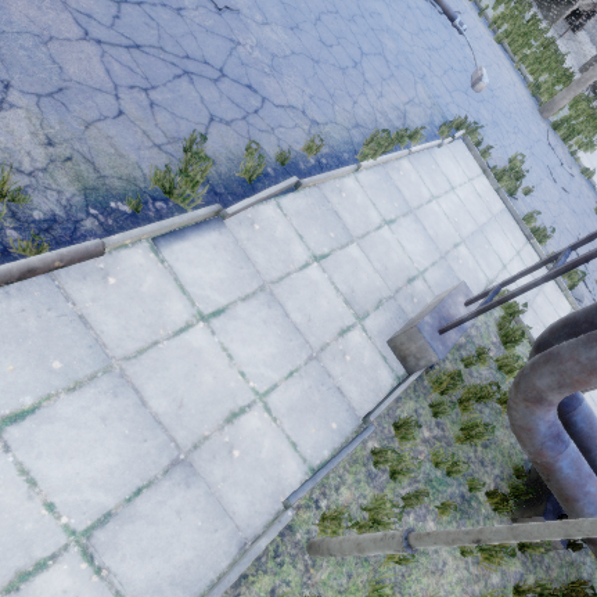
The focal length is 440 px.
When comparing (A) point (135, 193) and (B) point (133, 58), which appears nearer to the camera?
(A) point (135, 193)

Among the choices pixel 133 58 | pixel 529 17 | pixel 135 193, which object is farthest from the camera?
pixel 529 17

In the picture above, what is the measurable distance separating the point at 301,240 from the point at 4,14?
3.80 m

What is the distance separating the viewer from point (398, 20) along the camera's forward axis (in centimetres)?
1194

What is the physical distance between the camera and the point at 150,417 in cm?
389

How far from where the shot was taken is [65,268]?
4133 mm

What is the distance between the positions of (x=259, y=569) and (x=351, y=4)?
1127 cm

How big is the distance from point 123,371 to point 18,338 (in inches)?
32.0

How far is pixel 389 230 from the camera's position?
7.43m

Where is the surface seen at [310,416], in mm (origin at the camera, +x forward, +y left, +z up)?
(4830, -146, -1327)

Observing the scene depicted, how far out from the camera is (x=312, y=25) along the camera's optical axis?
9007 millimetres

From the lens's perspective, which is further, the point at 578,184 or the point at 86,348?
the point at 578,184

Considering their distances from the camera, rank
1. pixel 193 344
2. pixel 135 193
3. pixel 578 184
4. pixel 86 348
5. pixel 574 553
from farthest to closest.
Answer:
pixel 578 184
pixel 574 553
pixel 135 193
pixel 193 344
pixel 86 348

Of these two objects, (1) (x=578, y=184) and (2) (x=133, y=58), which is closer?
(2) (x=133, y=58)

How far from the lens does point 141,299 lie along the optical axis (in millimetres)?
4386

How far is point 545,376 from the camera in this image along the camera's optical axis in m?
4.90

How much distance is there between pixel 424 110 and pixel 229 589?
10243 mm

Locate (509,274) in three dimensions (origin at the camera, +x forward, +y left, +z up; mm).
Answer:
(9361, -4539, 479)

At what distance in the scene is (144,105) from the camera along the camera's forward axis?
559 centimetres

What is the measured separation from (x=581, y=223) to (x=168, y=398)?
14.8 m

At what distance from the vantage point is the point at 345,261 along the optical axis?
252 inches

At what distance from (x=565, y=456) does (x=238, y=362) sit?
13.8 feet

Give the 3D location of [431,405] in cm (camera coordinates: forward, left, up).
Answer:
(592, -185, -149)
